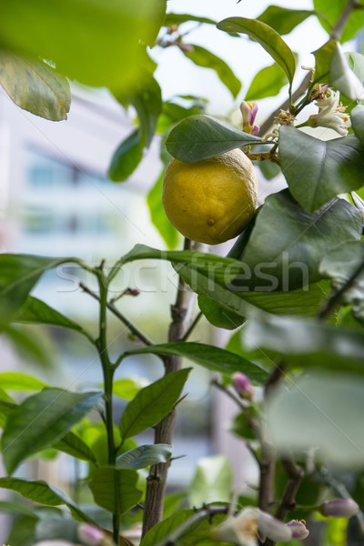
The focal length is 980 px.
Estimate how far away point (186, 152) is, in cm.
62.2
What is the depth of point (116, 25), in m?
0.39
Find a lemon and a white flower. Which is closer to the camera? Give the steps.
Lemon: pixel (210, 197), depth ≈ 62.7 cm
White flower: pixel (251, 528), depth ≈ 49.1 cm
Compare the depths: 49.1 < 62.7
Answer: white flower
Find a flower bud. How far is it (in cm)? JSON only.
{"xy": [339, 508], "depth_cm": 55.4}
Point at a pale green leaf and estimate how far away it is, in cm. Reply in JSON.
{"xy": [205, 138], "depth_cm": 62.1}
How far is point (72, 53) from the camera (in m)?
0.39
